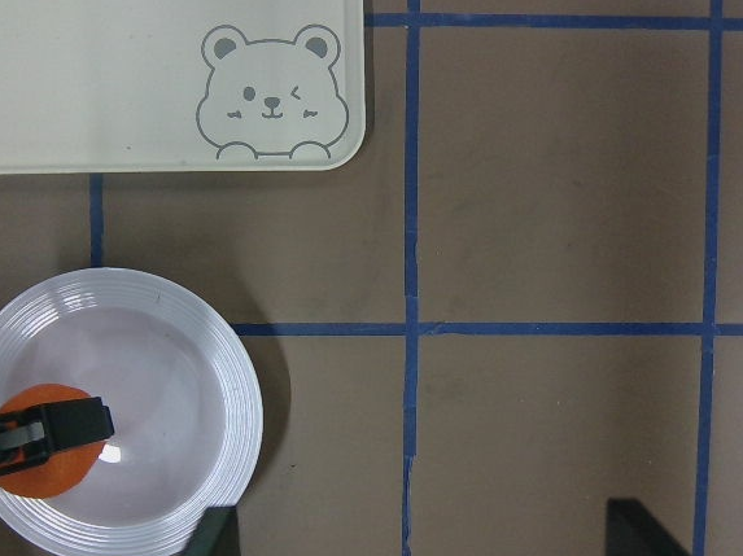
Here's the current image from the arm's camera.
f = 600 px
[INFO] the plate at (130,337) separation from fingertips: 35.9 centimetres
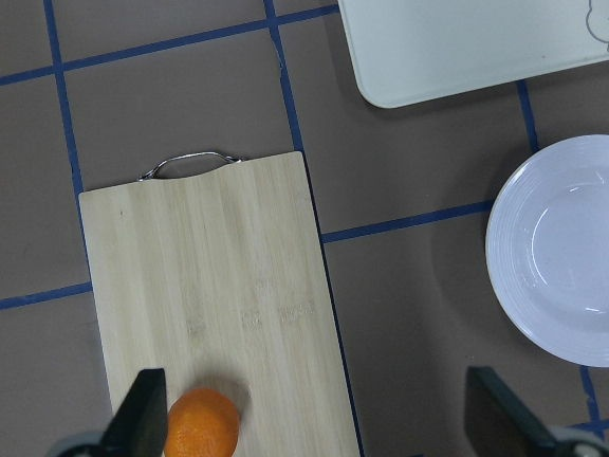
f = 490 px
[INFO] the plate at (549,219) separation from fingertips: 42.9 centimetres
